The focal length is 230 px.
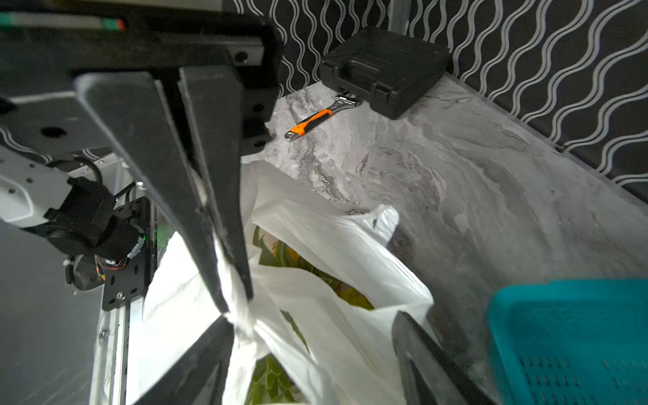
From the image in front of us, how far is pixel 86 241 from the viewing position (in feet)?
1.026

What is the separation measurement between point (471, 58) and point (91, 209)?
750mm

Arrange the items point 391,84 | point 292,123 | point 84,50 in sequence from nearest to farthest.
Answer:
point 84,50 → point 391,84 → point 292,123

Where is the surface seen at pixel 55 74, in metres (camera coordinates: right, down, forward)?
(-0.074, -0.033, 0.064)

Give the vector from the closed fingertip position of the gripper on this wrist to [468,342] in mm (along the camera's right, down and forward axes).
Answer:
(188, 114, 182)

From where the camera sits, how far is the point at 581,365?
253mm

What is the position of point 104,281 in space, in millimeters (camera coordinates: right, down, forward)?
(-351, 128, 377)

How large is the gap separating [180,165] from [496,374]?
37.0 centimetres

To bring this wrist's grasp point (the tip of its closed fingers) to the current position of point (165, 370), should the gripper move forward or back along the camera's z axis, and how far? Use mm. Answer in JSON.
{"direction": "forward", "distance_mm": 51}

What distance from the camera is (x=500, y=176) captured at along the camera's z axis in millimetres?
385

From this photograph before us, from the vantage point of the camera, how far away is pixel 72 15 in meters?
0.066

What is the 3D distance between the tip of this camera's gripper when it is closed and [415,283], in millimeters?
89

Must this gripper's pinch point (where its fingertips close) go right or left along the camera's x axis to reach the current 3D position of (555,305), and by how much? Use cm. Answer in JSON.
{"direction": "right", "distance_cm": 22.2}

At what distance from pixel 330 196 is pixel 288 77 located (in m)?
0.391

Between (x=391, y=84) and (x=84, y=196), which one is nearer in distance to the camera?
(x=84, y=196)

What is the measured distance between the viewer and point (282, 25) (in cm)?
53.6

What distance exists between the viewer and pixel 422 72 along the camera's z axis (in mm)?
461

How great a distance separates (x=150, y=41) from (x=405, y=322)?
0.128 metres

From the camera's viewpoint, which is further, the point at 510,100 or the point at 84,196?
the point at 510,100

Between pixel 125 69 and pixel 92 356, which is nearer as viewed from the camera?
pixel 125 69

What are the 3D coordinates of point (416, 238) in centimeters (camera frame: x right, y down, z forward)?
(15.8, 5.7, 35.2)

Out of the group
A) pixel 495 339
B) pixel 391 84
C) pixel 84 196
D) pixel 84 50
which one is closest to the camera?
pixel 84 50

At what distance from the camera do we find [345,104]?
1.722 ft

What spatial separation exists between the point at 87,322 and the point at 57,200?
19.6cm

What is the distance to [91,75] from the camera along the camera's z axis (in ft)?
0.206

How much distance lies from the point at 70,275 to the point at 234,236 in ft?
1.652

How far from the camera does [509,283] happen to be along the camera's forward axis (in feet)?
0.998
